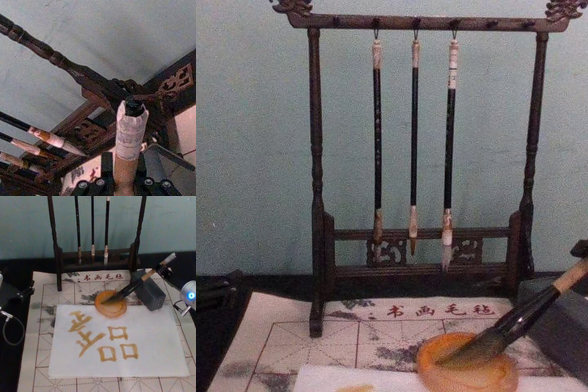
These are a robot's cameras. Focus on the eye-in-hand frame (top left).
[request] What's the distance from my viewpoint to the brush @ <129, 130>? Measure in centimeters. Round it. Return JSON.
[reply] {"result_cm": 13}
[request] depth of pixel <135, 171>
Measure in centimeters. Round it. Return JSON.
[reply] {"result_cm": 15}
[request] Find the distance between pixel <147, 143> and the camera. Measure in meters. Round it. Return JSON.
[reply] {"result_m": 0.26}
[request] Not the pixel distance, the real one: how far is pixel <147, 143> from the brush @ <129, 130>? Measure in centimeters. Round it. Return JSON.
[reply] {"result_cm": 14}
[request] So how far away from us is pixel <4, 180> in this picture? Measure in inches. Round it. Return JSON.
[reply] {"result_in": 16}
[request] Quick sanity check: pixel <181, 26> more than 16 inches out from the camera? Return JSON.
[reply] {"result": false}
